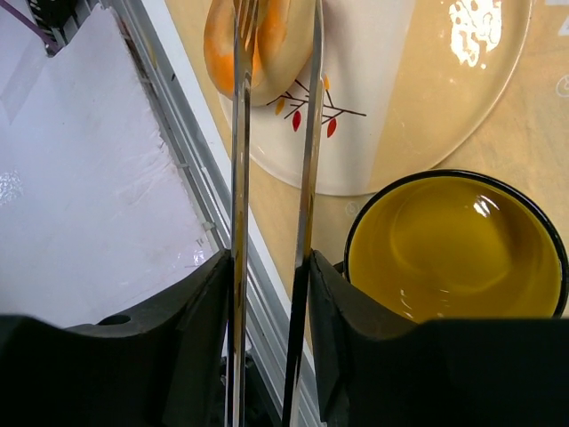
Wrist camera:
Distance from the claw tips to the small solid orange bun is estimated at 13.6cm.
